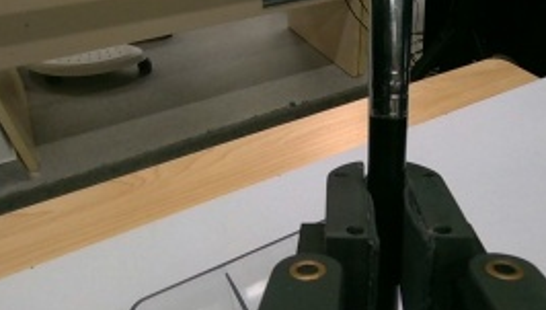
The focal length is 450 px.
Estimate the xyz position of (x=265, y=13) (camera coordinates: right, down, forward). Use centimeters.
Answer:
(-1.7, -46.5, 150.5)

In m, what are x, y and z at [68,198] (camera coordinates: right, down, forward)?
(-0.183, 0.040, 0.431)

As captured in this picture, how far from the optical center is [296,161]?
0.45 metres

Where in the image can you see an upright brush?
[388,91]

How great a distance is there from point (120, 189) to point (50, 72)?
1.50 meters

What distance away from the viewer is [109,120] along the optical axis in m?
1.63

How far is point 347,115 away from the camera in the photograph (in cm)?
50.7

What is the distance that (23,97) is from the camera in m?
1.71

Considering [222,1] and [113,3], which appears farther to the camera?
[222,1]

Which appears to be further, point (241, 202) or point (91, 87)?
point (91, 87)

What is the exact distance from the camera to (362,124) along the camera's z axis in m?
0.49

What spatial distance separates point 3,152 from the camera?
1.36 meters

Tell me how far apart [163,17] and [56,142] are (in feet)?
1.82

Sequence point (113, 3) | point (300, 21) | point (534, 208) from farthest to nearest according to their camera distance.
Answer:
point (300, 21) > point (113, 3) > point (534, 208)

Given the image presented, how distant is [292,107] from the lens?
1.62 metres

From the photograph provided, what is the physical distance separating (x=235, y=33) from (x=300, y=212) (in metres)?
1.90

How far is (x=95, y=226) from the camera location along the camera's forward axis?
0.40 meters

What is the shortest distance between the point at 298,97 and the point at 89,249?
4.511 feet
